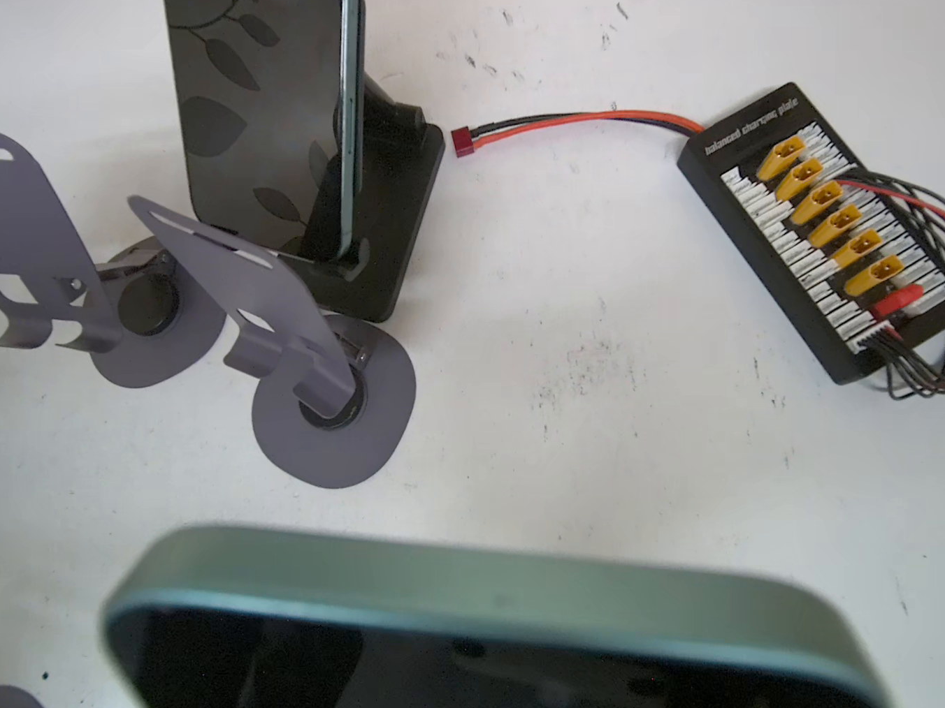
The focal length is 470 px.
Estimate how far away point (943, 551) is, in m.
0.212
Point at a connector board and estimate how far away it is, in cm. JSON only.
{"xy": [841, 260], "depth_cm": 23.0}
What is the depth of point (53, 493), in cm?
25.3
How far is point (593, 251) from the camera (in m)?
0.262
